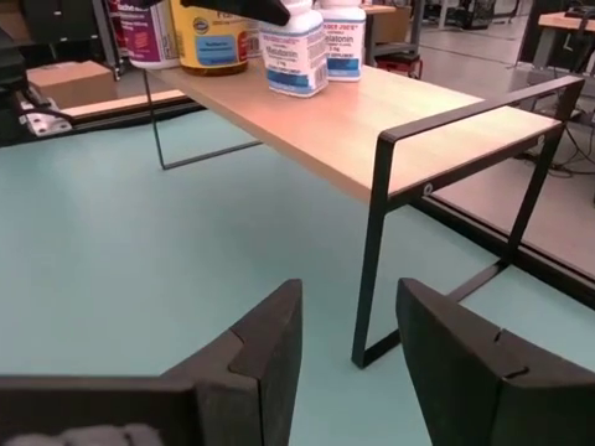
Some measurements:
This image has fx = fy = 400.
1. Checking: how far is pixel 440,279 from my camera right now?
1) 712 millimeters
2) 372 millimeters
2)
2. Does pixel 29,228 appear closer to the camera than pixel 70,353 in this picture?
1) No
2) Yes
1)
3. From the camera, how far is pixel 301,135?
1) 284 millimeters
2) 464 millimeters
1)
4. How far from the camera would you say pixel 205,93 is?
1) 365 millimeters
2) 168 millimeters
3) 793 millimeters
4) 77 millimeters
1)
5. What's the depth to pixel 325,415?
1) 260 millimeters
2) 128 millimeters
3) 527 millimeters
1)
6. Can you tell how far pixel 444,157 is from the camera?
1) 244 millimeters
2) 424 millimeters
3) 736 millimeters
1)
7. Pixel 301,135 to pixel 29,228, how far?
1) 596 millimeters
2) 339 millimeters
2)
